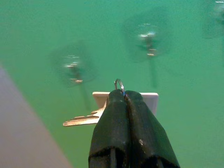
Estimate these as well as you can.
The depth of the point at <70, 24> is 190 mm.
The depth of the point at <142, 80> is 221 mm.
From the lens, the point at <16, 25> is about 188 mm away.
